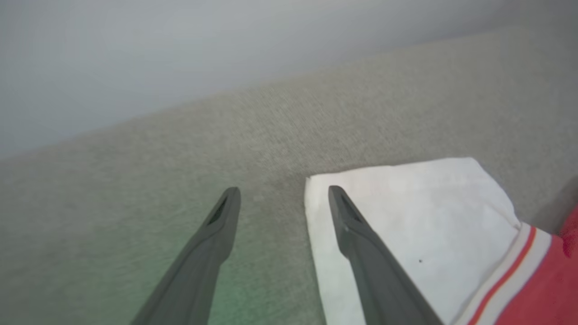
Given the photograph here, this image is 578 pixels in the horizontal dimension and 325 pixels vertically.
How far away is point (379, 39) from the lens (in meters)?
0.37

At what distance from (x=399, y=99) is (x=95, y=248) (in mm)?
279

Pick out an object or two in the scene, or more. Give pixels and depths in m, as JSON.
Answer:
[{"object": "white sleeve", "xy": [429, 217], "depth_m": 0.164}]

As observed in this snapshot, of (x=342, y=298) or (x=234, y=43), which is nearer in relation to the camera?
(x=342, y=298)

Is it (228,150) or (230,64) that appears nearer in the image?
(228,150)

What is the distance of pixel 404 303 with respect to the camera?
0.06 metres

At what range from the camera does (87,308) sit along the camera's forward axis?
0.13 meters

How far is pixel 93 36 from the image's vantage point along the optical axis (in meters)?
0.23

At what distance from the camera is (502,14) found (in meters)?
0.41

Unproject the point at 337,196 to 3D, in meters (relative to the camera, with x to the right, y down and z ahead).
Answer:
(0.021, 0.018, 0.097)

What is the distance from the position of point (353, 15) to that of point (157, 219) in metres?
0.34

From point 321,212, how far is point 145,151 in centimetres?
14.8

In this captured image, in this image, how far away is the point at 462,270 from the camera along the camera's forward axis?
150 millimetres

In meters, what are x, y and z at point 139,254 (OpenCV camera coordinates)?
(-0.100, 0.066, 0.145)

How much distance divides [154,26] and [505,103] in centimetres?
39.2

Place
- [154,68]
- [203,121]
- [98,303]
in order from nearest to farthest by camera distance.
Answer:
[98,303] < [203,121] < [154,68]

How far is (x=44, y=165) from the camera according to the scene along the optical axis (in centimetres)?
16.9

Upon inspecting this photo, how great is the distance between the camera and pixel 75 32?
0.22m
